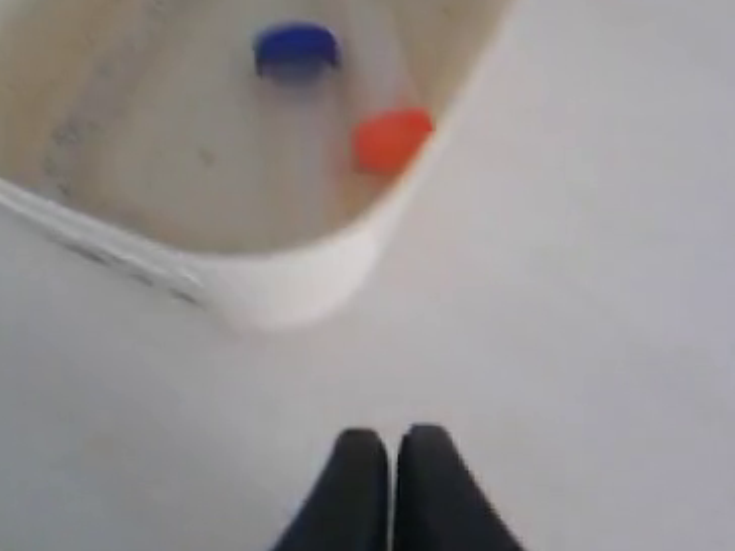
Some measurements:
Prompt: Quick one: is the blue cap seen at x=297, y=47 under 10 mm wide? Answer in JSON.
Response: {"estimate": false}

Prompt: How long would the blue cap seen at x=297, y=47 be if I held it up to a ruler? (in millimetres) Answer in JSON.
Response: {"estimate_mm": 38}

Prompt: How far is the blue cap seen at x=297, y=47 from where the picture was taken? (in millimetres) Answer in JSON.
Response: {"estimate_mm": 432}

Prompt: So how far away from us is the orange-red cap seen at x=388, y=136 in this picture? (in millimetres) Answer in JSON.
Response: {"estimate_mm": 405}

